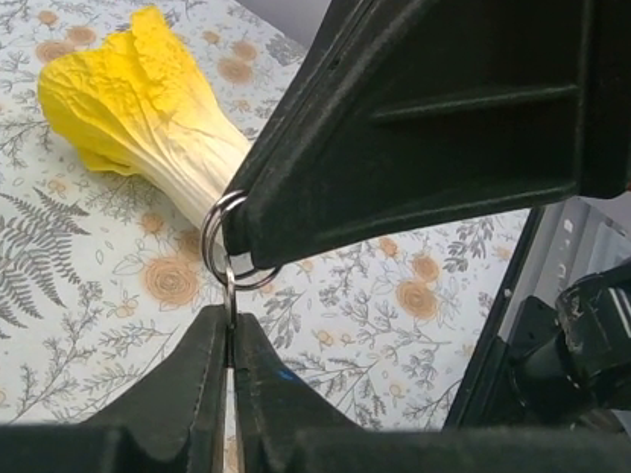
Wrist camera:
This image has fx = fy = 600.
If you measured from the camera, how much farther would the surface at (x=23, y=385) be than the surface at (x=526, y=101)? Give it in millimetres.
222 mm
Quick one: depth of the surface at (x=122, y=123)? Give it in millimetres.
433 mm
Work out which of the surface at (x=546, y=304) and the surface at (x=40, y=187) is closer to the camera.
the surface at (x=40, y=187)
